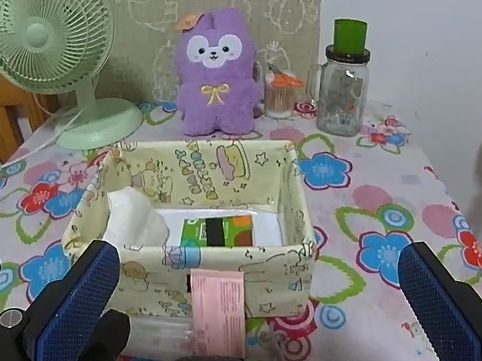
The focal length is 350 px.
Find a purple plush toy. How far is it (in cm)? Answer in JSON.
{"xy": [218, 95], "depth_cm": 53.9}
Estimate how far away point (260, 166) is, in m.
0.369
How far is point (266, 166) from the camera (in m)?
0.369
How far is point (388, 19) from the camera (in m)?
0.599
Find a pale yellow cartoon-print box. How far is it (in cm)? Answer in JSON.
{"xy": [196, 174], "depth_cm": 37.0}
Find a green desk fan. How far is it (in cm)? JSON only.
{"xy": [46, 9], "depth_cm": 37.2}
